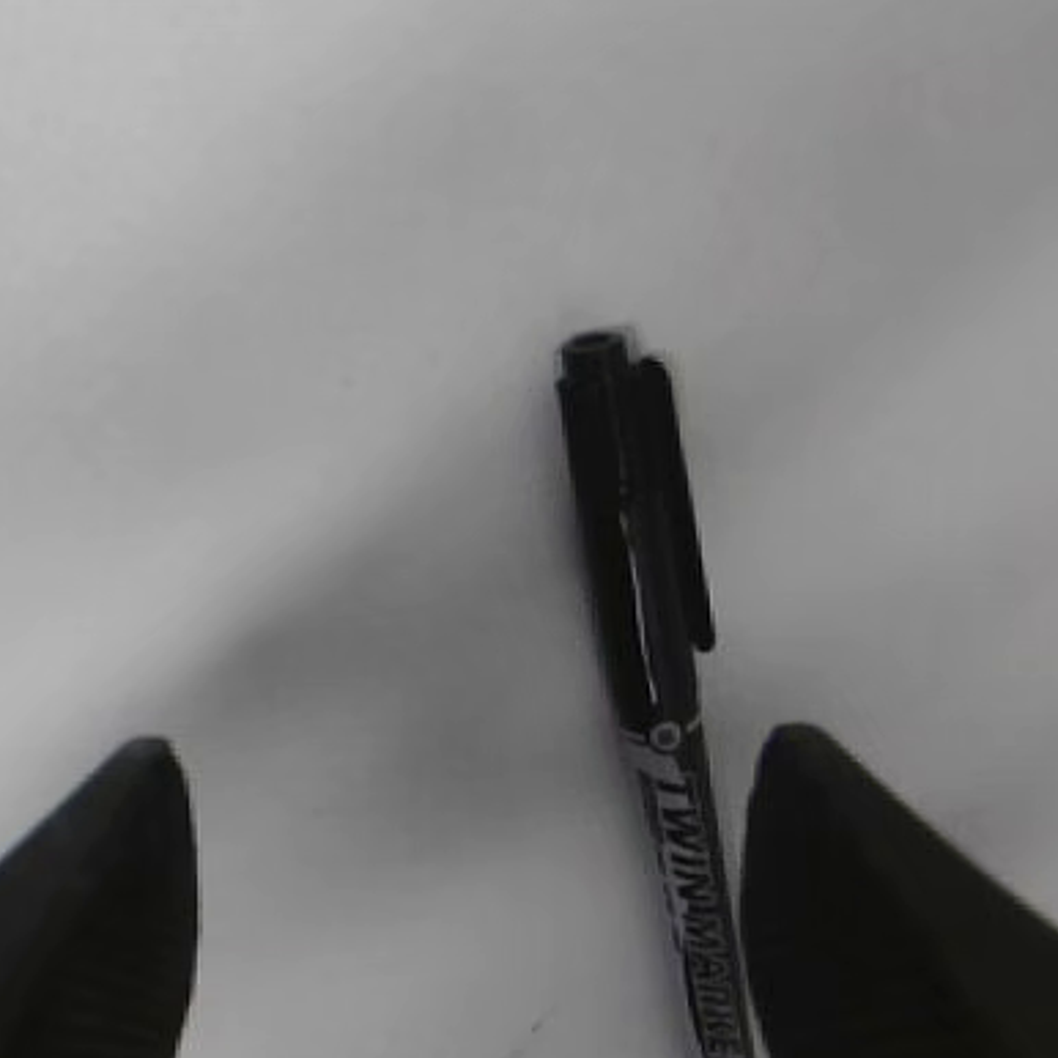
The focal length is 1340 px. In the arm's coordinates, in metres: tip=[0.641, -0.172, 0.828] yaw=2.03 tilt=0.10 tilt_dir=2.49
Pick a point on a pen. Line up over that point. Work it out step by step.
Pen: pixel (618, 407)
Where the gripper would land: (436, 619)
Gap right in the image ~ 0.020 m
Gap up in the image ~ 0.028 m
Image right, in the arm's axes = (cos(yaw), sin(yaw)) = (cos(2.03), sin(2.03)) = (-0.443, 0.896)
Image up, in the arm's axes = (-sin(yaw), cos(yaw)) = (-0.896, -0.443)
Move = gap right * image right + gap up * image up = 0.020 * (-0.443, 0.896) + 0.028 * (-0.896, -0.443) = (-0.034, 0.006) m
New position = tip + move = (0.641, -0.172) + (-0.034, 0.006) = (0.607, -0.166) m
Length of the move = sqrt((-0.034)**2 + 0.006**2) = 0.035 m
Lined up before the move (within 0.02 m)? 0.035 >= 0.02, so no
